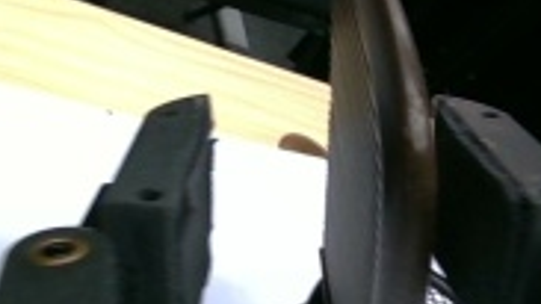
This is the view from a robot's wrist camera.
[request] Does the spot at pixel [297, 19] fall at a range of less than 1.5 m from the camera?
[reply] yes
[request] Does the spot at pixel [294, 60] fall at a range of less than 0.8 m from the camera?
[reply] no
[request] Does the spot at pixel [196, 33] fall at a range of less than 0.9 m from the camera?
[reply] no
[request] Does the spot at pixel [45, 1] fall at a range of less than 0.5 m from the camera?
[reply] yes
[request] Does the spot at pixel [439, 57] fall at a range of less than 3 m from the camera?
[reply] yes
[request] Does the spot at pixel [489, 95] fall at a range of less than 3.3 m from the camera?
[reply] yes
